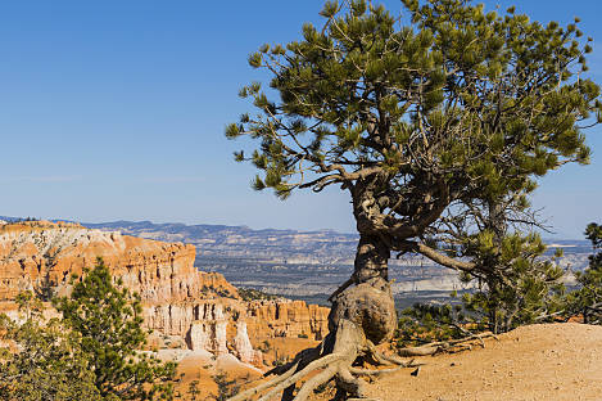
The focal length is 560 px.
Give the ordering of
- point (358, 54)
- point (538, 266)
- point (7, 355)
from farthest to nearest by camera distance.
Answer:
1. point (7, 355)
2. point (538, 266)
3. point (358, 54)

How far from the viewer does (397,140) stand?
8642 mm

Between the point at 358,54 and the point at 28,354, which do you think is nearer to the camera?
the point at 358,54

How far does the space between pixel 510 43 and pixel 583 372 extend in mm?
8039

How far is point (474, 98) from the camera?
9704 mm

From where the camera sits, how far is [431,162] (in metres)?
8.82

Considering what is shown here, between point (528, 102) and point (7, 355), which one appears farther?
point (7, 355)

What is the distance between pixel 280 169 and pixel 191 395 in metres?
52.2

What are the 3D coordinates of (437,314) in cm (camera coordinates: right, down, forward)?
(319, 265, 1299)

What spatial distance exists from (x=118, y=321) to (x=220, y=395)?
3464cm

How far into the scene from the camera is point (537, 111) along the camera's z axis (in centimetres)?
954

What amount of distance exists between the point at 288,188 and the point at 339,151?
1.40 metres

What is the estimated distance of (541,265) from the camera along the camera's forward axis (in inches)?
407

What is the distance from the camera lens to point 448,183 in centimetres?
1004

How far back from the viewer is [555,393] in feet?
22.5

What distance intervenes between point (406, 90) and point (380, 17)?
139 cm

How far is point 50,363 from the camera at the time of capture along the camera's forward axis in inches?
619

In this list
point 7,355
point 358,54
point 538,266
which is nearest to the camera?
point 358,54

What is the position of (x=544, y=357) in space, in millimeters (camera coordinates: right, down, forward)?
(3799, 2444, 8569)

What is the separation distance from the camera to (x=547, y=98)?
994cm

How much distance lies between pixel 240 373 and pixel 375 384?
7022cm

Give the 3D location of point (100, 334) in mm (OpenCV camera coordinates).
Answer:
(-7048, 4721, 20302)
